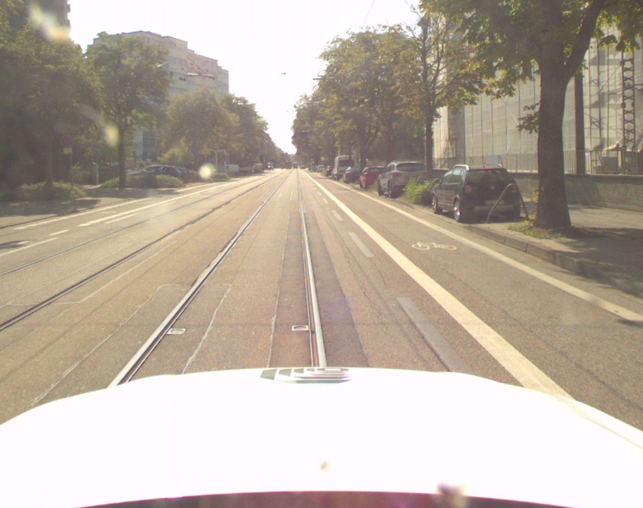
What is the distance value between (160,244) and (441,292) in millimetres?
5976

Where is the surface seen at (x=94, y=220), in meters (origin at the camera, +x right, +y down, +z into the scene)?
(-6.76, -1.01, 15.87)

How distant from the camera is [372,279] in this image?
23.7 feet

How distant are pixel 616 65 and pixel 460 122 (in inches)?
1240

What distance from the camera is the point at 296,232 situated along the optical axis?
12.1 m

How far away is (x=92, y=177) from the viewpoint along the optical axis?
1631 inches

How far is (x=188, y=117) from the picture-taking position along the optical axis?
59598 millimetres

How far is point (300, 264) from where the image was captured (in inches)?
335

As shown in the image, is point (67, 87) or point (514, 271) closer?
point (514, 271)

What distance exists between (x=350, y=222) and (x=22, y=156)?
29.3m

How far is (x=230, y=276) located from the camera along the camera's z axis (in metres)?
7.65

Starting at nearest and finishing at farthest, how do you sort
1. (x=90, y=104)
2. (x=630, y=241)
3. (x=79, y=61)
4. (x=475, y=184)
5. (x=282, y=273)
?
1. (x=282, y=273)
2. (x=630, y=241)
3. (x=475, y=184)
4. (x=79, y=61)
5. (x=90, y=104)

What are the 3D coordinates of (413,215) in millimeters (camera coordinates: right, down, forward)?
(2692, -1167, 16248)

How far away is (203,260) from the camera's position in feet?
28.8

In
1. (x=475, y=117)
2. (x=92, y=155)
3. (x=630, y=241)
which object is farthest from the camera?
(x=475, y=117)

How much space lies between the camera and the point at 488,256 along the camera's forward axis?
30.5ft

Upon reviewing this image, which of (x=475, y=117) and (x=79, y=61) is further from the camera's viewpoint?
(x=475, y=117)

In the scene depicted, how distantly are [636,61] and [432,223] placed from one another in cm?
1089

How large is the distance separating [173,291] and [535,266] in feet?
18.0

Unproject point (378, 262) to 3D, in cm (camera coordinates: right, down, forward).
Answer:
(85, 9, 842)

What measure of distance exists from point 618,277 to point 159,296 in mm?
5880

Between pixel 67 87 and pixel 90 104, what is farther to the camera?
pixel 90 104

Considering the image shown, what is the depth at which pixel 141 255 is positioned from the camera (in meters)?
9.25
